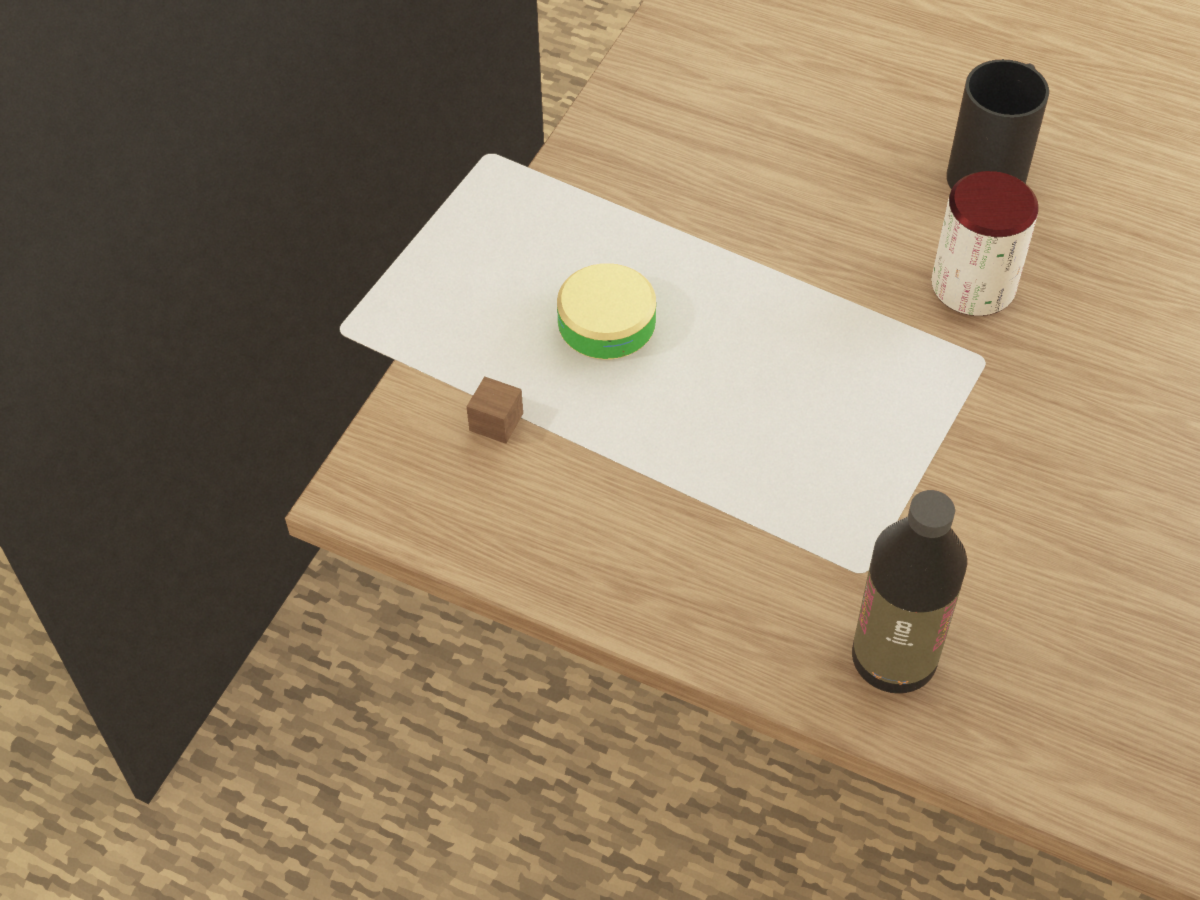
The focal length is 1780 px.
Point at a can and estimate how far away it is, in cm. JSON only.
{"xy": [984, 242], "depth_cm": 146.7}
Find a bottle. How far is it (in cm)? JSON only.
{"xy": [910, 596], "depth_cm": 122.3}
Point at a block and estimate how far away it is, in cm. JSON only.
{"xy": [495, 409], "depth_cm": 145.1}
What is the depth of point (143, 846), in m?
2.206
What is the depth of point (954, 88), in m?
1.710
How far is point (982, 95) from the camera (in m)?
1.599
